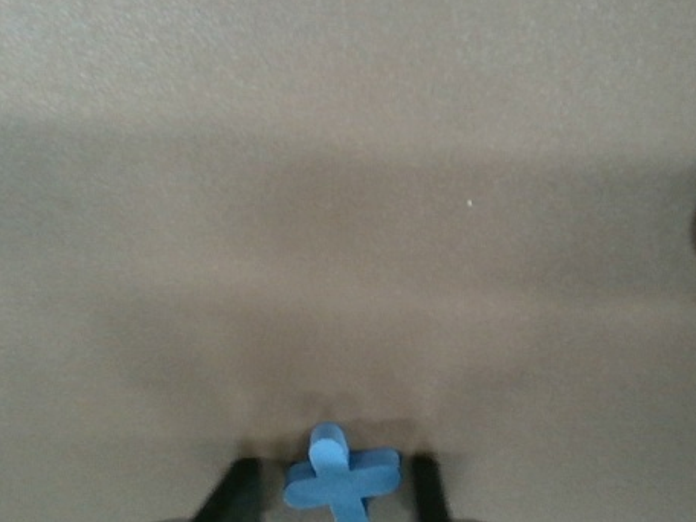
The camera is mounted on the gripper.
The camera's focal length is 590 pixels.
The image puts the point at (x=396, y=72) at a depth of thirteen centimetres.
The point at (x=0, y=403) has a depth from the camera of fourteen centimetres.
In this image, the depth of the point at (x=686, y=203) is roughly thirteen centimetres.
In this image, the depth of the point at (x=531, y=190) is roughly thirteen centimetres.
